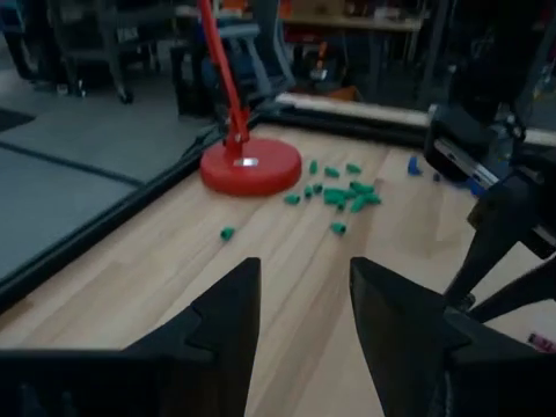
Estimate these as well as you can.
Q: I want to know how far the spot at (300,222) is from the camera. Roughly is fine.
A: 0.45 metres
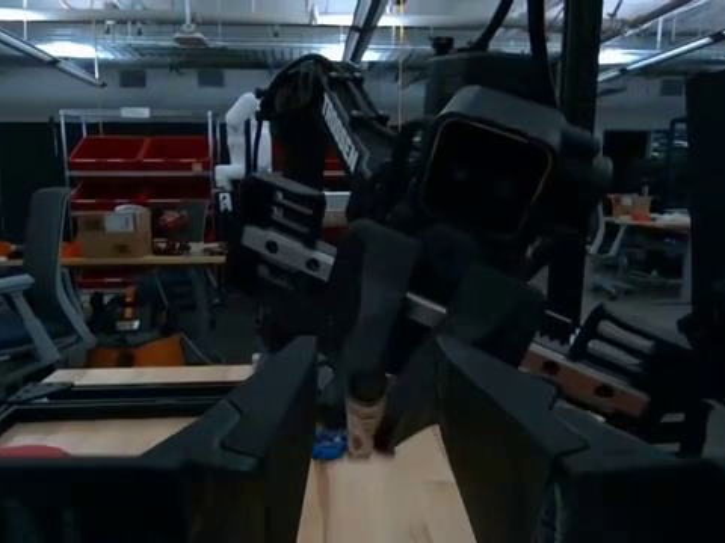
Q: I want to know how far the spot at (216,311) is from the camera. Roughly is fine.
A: 3.11 metres
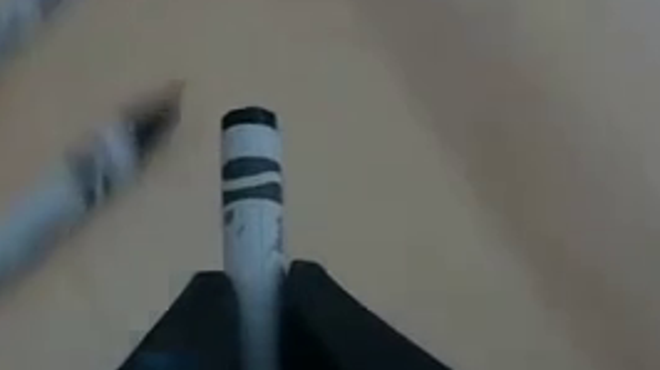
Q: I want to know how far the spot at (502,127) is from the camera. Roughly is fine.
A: 0.16 metres
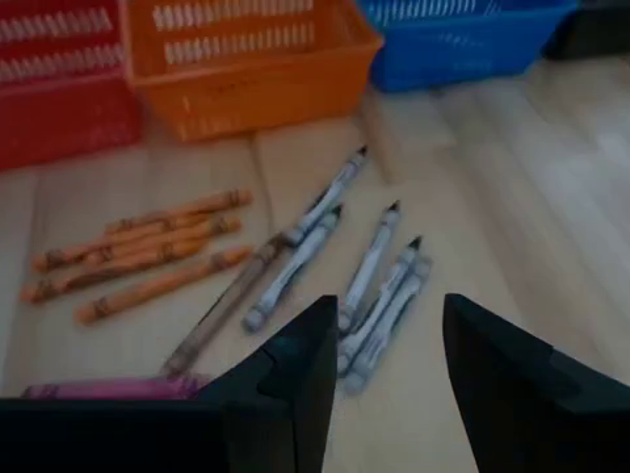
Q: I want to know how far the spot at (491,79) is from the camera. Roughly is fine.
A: 0.33 metres
